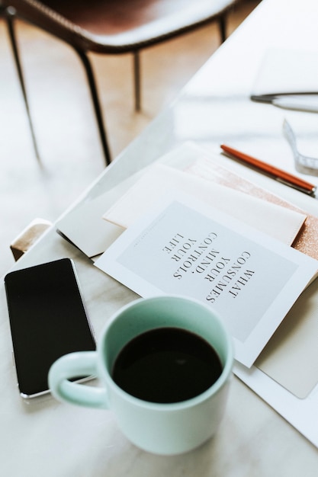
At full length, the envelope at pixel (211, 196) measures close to 161 mm.
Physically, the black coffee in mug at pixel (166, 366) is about 72 mm in length.
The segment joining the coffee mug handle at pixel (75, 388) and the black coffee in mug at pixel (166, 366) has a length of 63 mm.
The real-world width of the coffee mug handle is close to 33 mm.
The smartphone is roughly 64 mm across.
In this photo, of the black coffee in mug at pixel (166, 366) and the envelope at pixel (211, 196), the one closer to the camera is the black coffee in mug.
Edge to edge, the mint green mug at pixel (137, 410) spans 99 mm.
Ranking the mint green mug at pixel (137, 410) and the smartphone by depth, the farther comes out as the smartphone.
